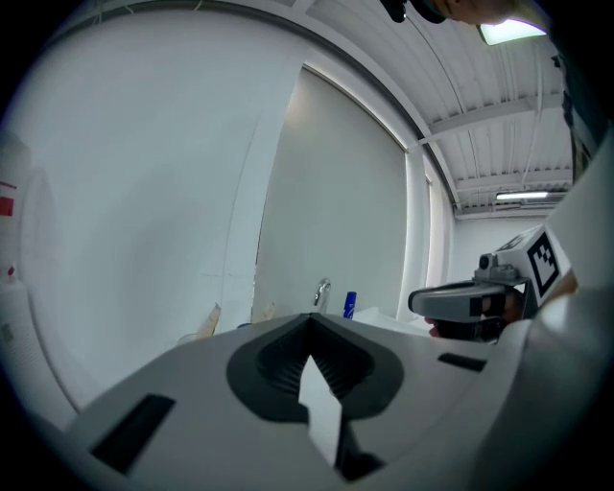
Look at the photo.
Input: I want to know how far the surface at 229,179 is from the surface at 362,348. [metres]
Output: Estimated: 0.492 metres.
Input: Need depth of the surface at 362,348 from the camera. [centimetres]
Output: Around 5.6 centimetres.
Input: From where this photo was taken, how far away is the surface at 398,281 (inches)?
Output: About 48.4 inches from the camera.
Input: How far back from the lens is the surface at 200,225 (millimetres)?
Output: Depth: 355 millimetres.
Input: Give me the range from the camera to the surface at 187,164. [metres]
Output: I'd say 0.324 metres.
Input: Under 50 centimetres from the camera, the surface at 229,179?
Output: yep
